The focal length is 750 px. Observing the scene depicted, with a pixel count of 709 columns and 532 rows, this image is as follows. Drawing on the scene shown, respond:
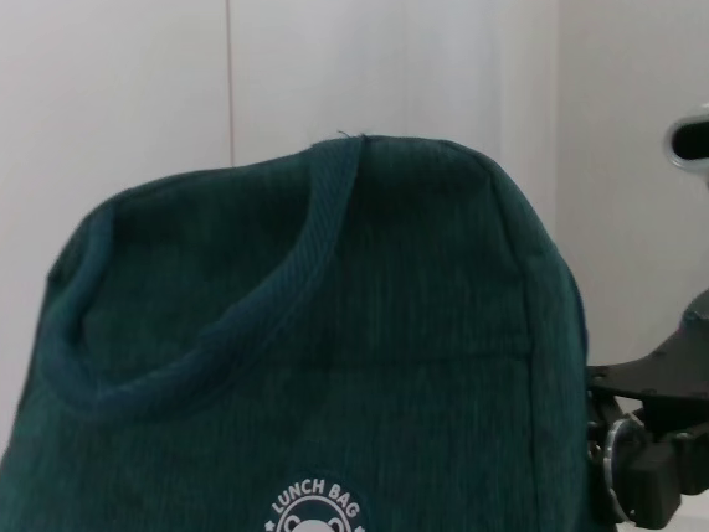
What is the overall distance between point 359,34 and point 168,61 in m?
0.32

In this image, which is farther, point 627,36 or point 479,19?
point 627,36

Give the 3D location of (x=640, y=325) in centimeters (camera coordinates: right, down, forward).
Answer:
(58.7, 12.3, 158.8)

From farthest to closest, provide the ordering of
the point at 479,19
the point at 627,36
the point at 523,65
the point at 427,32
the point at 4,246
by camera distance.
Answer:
the point at 627,36 > the point at 523,65 > the point at 479,19 > the point at 427,32 > the point at 4,246

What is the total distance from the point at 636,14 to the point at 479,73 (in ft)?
1.91

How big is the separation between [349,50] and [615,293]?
3.281 feet

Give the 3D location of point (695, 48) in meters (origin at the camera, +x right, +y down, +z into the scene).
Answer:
(0.671, -0.429, 1.526)

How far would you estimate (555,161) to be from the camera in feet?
5.36

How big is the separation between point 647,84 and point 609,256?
355mm

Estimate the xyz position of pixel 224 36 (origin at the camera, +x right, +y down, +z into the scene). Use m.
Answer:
(-0.110, -0.194, 0.637)

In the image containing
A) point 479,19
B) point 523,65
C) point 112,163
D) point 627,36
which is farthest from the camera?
point 627,36

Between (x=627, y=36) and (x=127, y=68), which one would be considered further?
(x=627, y=36)

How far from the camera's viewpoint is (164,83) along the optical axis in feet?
1.89

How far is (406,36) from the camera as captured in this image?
3.110 feet

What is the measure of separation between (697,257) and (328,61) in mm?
1049

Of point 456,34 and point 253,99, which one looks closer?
point 253,99

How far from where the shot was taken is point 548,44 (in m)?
1.54

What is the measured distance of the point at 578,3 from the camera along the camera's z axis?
5.310 feet

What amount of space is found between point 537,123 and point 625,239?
32.4 centimetres

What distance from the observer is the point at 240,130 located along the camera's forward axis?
2.157 ft

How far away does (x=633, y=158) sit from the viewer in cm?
158.2

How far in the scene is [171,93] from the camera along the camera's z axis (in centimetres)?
58.3

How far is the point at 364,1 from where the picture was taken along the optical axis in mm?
852
